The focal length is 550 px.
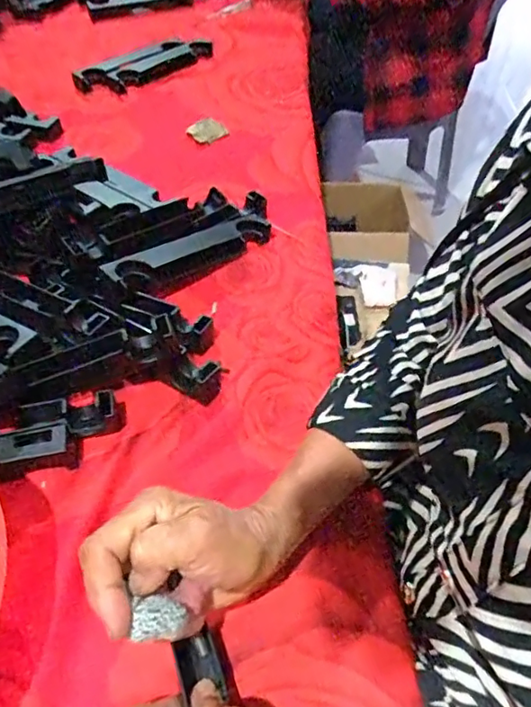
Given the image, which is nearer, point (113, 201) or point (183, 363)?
point (183, 363)

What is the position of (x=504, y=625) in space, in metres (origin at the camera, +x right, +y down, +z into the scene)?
(0.099, 0.113, 0.228)

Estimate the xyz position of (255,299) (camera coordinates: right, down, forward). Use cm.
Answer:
(-1.1, -5.5, 56.1)

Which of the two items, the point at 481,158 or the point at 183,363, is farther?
the point at 481,158

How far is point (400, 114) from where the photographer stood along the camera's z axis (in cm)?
117.3

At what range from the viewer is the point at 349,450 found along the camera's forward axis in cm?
35.7

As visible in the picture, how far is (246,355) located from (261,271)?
133 millimetres

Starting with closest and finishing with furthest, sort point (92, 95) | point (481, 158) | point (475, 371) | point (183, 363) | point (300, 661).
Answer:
point (475, 371), point (300, 661), point (183, 363), point (92, 95), point (481, 158)

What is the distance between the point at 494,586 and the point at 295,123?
744 millimetres

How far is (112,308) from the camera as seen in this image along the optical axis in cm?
50.5

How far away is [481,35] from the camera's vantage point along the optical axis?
110.3cm

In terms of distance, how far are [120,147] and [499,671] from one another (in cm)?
75.4

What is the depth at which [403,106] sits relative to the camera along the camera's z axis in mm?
1160

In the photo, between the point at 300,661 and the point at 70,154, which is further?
the point at 70,154

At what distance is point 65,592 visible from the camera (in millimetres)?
343

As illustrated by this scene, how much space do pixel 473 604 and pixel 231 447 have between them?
224mm

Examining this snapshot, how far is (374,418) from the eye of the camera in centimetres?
37.0

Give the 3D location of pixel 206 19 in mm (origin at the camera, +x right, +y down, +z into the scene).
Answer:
(-110, -624, 1024)

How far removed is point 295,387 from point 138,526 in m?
0.220

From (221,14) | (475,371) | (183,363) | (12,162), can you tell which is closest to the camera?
(475,371)

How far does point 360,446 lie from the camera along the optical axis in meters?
0.360

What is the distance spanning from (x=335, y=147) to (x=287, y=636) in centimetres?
114.2

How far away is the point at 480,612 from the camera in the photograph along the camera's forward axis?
9.66 inches
